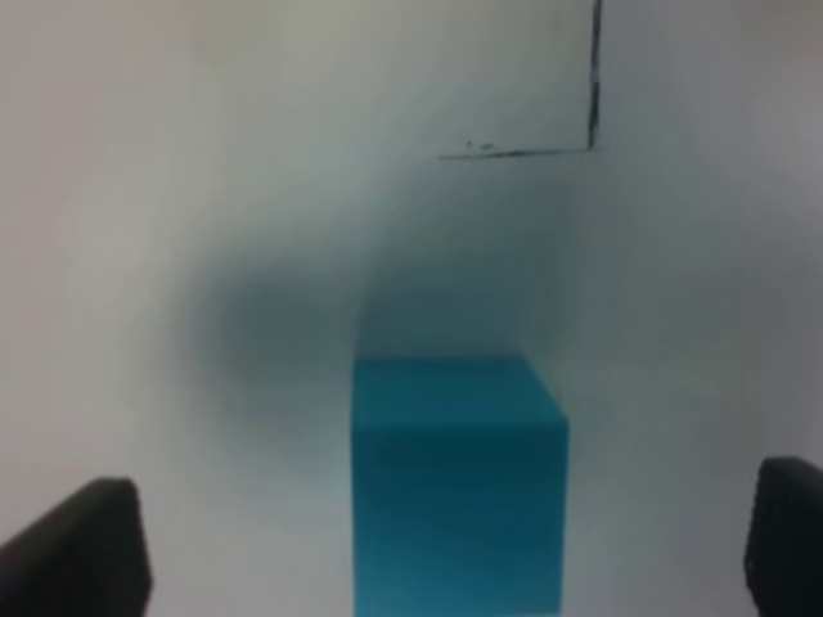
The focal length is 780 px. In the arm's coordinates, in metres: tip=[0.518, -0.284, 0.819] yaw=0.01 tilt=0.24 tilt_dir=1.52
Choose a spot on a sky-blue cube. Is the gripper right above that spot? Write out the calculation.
Sky-blue cube: pixel (457, 462)
Where the gripper would land: (422, 461)
Gap right in the picture: about 0.007 m
Gap up in the picture: about 0.000 m
Picture right, in the arm's axes = (cos(yaw), sin(yaw)) = (cos(0.01), sin(0.01)) = (1.000, 0.010)
Picture up, in the arm's axes = (-sin(yaw), cos(yaw)) = (-0.010, 1.000)
Move = gap right * picture right + gap up * picture up = 0.007 * (1.000, 0.010) + 0.000 * (-0.010, 1.000) = (0.007, 0.000) m
New position = tip + move = (0.518, -0.284) + (0.007, 0.000) = (0.525, -0.284) m
Length of the move = sqrt(0.007^2 + 0.000^2) = 0.007 m
Lined up (within 0.02 m)? 0.007 < 0.02, so yes
